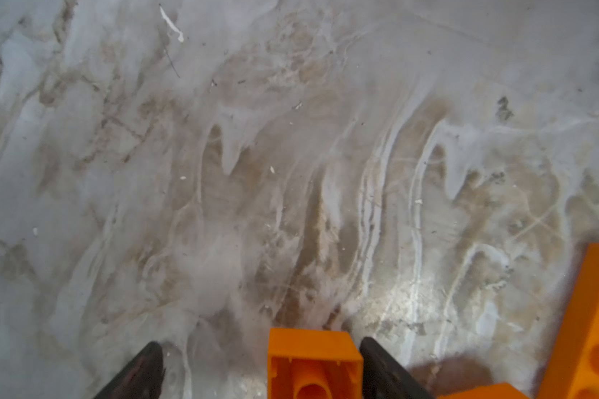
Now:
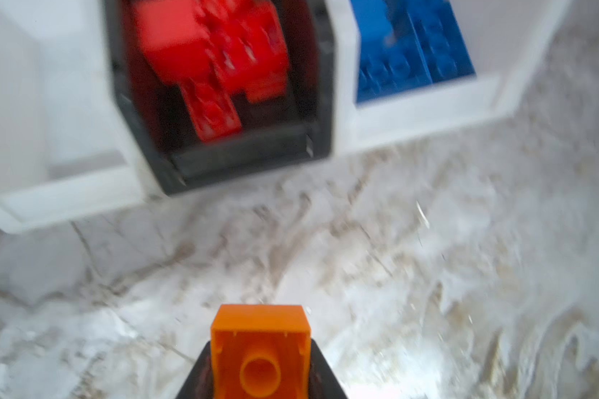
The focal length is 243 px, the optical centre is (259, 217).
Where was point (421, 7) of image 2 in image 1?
out of view
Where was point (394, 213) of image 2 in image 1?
[128, 37]
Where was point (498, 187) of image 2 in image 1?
out of view
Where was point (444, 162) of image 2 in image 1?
out of view
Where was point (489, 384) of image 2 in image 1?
[318, 260]
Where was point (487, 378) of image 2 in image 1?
[314, 253]
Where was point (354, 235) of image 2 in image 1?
[75, 93]
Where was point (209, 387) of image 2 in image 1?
on the gripper
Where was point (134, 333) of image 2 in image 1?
out of view
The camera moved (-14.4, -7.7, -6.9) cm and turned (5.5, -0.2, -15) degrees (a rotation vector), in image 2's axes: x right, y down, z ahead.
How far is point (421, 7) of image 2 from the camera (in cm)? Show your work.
Match in image 1: out of view, so can't triangulate
Estimated depth ≈ 17.8 cm
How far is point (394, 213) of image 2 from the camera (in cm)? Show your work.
Match in image 1: (128, 37)
Lens distortion: small, but non-square pixels can throw off triangulation
Estimated depth ≈ 18.8 cm
